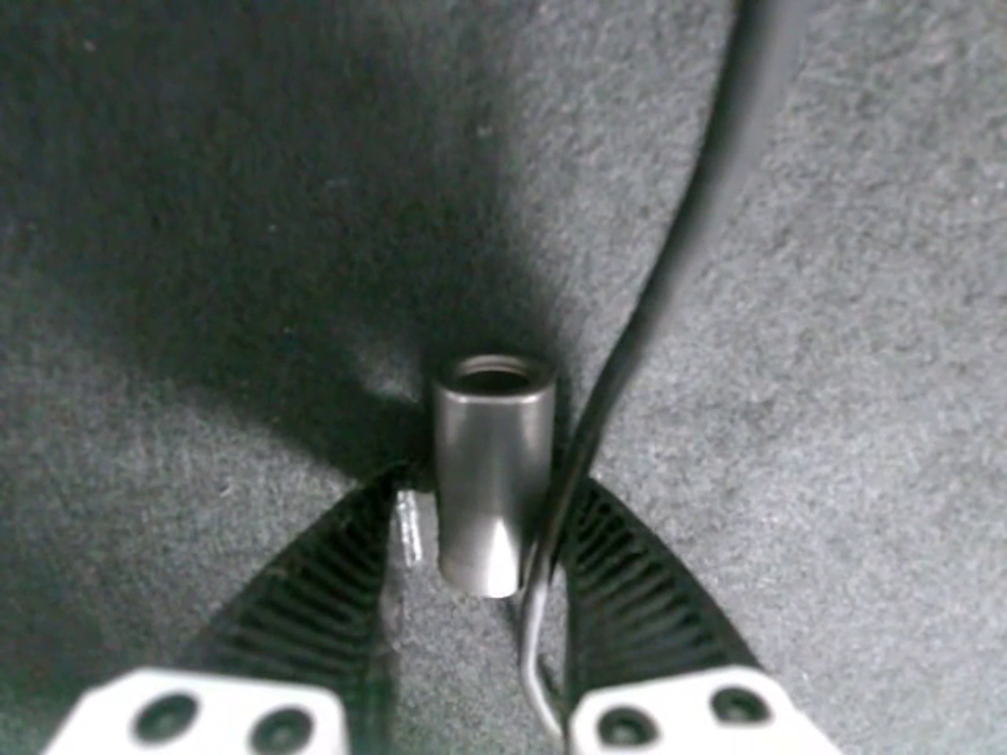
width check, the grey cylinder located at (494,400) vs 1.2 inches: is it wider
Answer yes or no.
no
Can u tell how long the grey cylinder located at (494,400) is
Maybe 1.6 inches.
